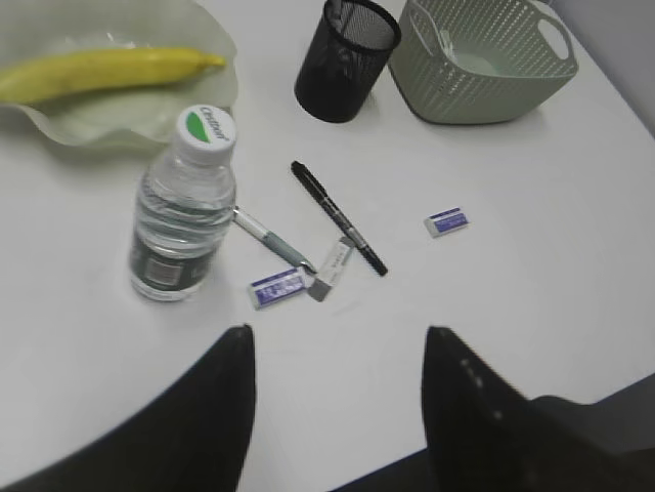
The grey pen @ column 249, row 224 and the banana @ column 35, row 81 sit about 0.194m from each other.
The real-world width of the bottle is close to 0.057m.
